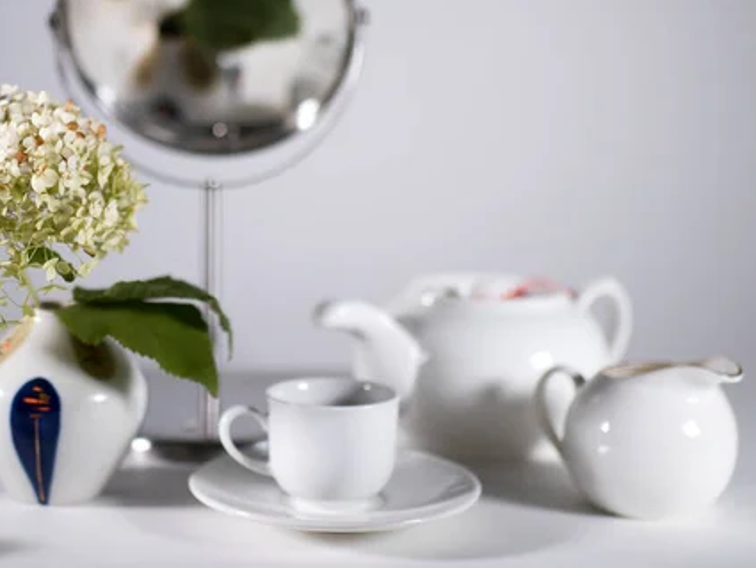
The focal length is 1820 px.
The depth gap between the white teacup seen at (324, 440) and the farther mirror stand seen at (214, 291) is 19.3 centimeters.
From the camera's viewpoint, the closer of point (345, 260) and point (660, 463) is point (660, 463).
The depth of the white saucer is 95.6 centimeters.
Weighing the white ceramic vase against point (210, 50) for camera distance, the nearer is the white ceramic vase.
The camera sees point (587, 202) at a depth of 149.3 centimeters.
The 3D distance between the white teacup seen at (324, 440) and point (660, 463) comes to 18.1 centimeters.
